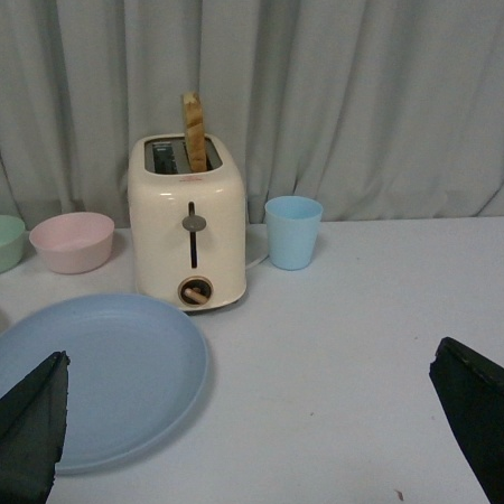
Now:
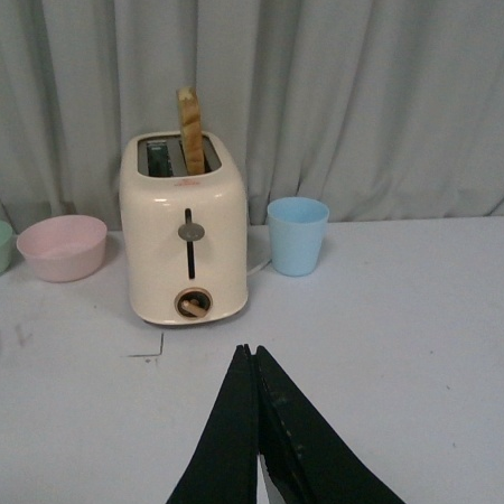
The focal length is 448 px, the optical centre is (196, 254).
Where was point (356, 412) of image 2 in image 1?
[345, 390]
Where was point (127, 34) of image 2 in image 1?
[135, 43]
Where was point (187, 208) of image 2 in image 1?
[190, 202]
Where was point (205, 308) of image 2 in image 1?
[206, 296]
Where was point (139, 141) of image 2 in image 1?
[146, 142]
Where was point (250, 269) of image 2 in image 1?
[248, 263]
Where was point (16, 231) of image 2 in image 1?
[27, 227]
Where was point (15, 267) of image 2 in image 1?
[27, 259]
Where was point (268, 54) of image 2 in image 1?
[266, 62]
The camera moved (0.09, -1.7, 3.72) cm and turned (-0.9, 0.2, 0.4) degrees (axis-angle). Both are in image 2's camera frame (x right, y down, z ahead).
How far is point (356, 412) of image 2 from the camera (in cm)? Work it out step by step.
Match in image 1: (345, 390)
Lens distortion: small
With the camera's turn undone = (345, 390) rotated by (0.9, -0.2, -0.4) degrees = (343, 381)
Parallax in y = 381 - 412 = -31 px
Pixels from centre = 381 - 254 = 127 px
Depth = (focal length · move down - pixels from centre · move ahead) / parallax = (448 · (-1.7) - 127 · 3.72) / (-31) = (-761.6 - 472.44) / (-31) = -1234.04 / (-31) = 39.8 cm
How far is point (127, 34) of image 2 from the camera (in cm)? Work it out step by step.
Match in image 1: (135, 43)
Lens distortion: small
With the camera's turn undone = (135, 43) rotated by (0.9, -0.2, -0.4) degrees = (131, 35)
Parallax in x = 131 - 127 = 4 px, too small to triangulate
Estimated depth ≈ 51.0 cm
